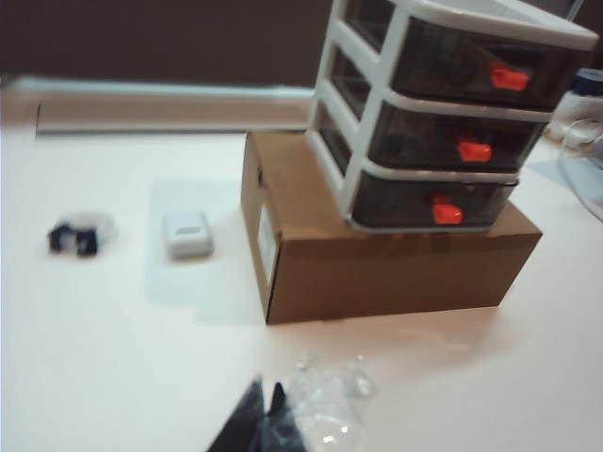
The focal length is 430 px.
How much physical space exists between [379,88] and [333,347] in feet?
0.667

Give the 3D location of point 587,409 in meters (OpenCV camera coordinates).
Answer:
(0.221, 0.145, 0.341)

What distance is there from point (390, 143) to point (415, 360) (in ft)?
0.589

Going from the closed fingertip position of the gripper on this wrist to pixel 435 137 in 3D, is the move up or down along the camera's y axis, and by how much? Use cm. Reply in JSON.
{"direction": "up", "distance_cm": 10.0}

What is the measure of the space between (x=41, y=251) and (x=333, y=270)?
0.846ft

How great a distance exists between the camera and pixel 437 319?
39.2 centimetres

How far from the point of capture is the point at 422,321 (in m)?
0.388

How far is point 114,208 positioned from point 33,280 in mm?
110

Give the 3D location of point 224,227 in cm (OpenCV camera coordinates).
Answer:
(-8.9, 0.0, 44.7)

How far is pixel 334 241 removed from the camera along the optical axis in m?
0.324

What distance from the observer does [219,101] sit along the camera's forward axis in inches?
27.44

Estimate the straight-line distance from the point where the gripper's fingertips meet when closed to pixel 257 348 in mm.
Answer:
250

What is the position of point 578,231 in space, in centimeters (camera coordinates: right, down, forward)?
(35.1, 0.5, 56.2)

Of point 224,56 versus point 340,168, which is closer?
point 340,168

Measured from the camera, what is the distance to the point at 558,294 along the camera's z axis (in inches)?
17.75

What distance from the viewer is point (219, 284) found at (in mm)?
382

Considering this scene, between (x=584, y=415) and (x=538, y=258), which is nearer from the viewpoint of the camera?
(x=584, y=415)

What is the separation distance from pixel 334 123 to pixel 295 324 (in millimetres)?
178

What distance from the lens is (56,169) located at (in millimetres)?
478

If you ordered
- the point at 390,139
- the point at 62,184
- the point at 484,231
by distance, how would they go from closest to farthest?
the point at 390,139, the point at 484,231, the point at 62,184

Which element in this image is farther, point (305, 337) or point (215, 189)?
point (215, 189)

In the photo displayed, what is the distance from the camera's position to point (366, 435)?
294 millimetres

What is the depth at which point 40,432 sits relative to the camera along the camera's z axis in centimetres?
26.2

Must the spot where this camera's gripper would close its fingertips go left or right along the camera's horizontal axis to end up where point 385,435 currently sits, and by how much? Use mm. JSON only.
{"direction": "right", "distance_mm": 62}

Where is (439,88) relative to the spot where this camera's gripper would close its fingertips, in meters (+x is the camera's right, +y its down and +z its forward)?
(0.092, -0.126, 0.177)

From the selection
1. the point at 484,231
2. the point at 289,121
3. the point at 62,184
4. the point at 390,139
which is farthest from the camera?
the point at 289,121

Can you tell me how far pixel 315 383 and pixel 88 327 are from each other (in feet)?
0.582
